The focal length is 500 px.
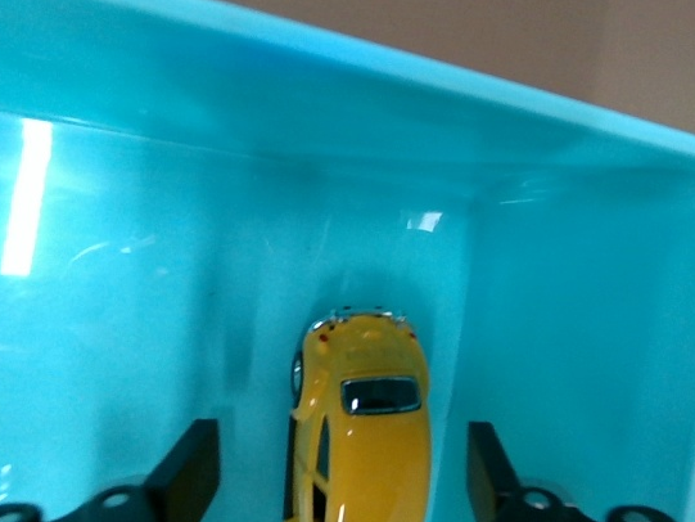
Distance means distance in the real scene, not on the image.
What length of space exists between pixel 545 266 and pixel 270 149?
9.5 cm

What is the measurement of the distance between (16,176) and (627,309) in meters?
0.17

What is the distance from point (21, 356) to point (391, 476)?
116 millimetres

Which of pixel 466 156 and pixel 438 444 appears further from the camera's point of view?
pixel 438 444

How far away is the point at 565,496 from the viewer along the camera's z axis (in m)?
0.14

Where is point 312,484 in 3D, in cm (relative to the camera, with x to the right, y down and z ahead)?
(-1.1, 7.1, 16.1)

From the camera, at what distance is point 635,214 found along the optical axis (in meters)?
0.13

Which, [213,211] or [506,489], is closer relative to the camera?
[506,489]

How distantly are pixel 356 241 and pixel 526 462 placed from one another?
0.302 feet

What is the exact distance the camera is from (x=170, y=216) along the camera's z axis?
160 millimetres

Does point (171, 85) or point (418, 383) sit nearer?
point (171, 85)

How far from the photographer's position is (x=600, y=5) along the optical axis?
20.5cm

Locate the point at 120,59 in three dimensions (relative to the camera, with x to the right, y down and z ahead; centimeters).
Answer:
(-4.0, -3.6, 8.9)

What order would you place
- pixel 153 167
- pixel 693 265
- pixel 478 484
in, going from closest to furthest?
1. pixel 693 265
2. pixel 478 484
3. pixel 153 167

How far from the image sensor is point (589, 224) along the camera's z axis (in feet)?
0.47

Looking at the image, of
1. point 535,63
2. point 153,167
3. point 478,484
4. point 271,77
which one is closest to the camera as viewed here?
point 271,77

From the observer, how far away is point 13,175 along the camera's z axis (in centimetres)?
14.6

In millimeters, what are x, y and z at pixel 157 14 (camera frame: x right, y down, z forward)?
(-26, -34, 69)

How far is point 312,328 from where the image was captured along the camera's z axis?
166 millimetres

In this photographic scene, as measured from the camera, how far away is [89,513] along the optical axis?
108mm

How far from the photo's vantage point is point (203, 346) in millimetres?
168

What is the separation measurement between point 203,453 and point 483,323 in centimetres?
10.4

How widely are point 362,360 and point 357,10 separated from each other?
121 mm
